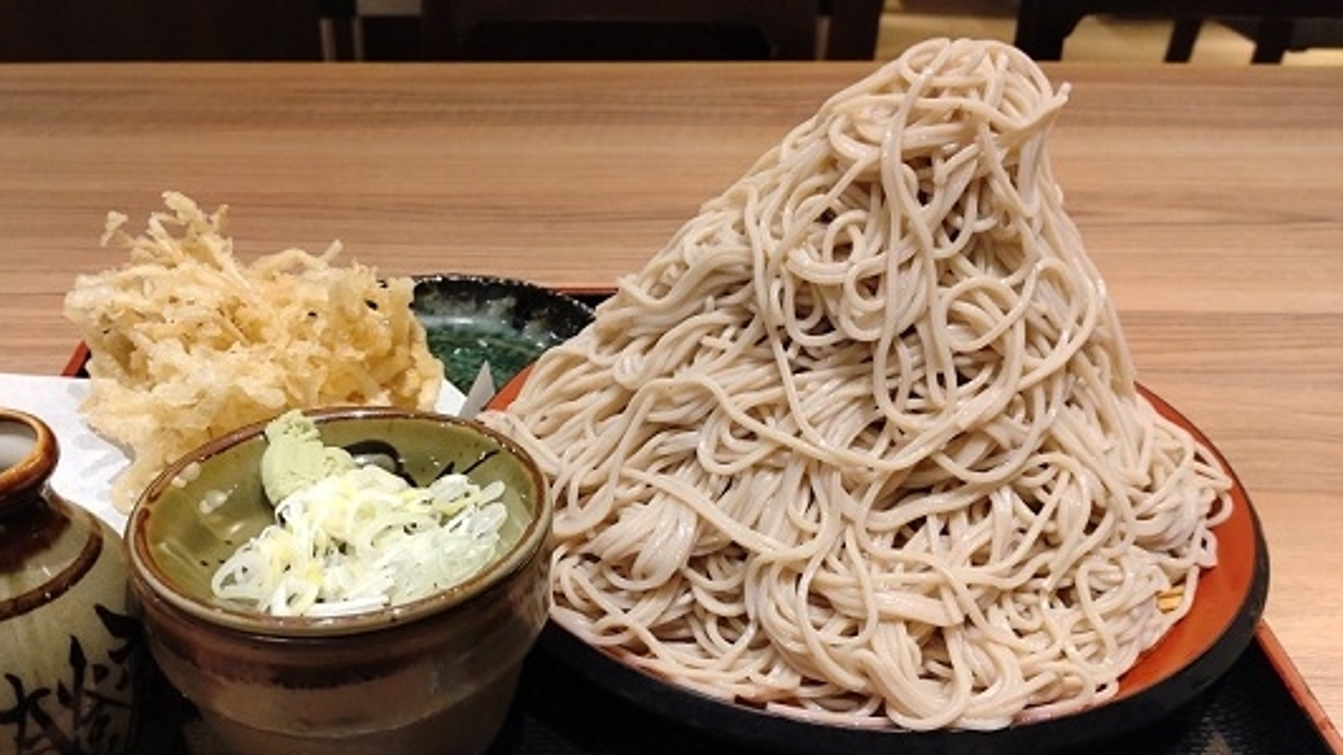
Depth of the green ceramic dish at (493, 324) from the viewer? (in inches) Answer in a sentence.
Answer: The depth of the green ceramic dish at (493, 324) is 25.1 inches.
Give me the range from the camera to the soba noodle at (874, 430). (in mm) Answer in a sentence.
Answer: The soba noodle at (874, 430) lies at roughly 487 millimeters from the camera.
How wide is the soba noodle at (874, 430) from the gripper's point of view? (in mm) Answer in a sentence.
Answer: The real width of the soba noodle at (874, 430) is roughly 167 millimeters.
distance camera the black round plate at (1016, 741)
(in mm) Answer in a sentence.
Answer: The estimated depth of the black round plate at (1016, 741) from the camera is 434 millimeters.
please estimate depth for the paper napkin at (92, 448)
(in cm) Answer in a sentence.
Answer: Relative to the camera, the paper napkin at (92, 448) sits at a depth of 55.5 centimeters.
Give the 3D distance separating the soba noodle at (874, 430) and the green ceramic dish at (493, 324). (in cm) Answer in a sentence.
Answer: The soba noodle at (874, 430) and the green ceramic dish at (493, 324) are 18.6 centimeters apart.
